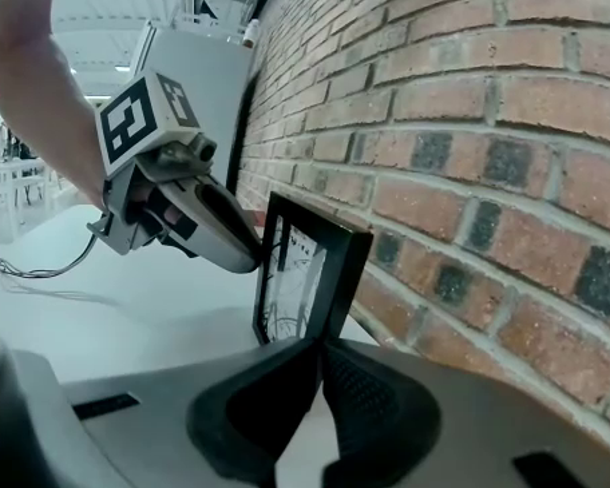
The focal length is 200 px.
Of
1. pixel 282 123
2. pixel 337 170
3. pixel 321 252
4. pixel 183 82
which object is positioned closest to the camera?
pixel 321 252

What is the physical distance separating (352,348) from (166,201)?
6.60 inches

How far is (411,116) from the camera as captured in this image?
18.9 cm

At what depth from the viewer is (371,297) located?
0.243m

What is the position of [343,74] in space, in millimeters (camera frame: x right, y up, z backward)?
(62, 305, -295)

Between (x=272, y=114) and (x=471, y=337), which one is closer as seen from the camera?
(x=471, y=337)

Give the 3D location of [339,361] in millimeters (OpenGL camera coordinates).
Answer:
(16, -59, -92)

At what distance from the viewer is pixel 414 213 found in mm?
194

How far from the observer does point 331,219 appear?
0.117m

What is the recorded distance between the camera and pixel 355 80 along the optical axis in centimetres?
26.9

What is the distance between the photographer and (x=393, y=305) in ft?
0.695

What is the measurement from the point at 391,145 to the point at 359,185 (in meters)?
0.069

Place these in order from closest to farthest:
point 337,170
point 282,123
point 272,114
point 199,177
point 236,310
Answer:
point 199,177 → point 236,310 → point 337,170 → point 282,123 → point 272,114

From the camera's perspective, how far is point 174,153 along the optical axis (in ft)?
0.491

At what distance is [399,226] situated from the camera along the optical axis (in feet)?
0.688

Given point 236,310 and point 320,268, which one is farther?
point 236,310

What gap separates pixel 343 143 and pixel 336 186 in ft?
0.230

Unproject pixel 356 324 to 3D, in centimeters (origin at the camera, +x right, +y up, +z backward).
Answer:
(6.9, -11.0, -25.8)

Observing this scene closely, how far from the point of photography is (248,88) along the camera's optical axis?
3.395ft

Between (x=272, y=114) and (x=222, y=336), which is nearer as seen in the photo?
(x=222, y=336)

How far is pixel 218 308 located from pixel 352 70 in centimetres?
41.8

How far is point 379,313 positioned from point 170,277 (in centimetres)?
29.9
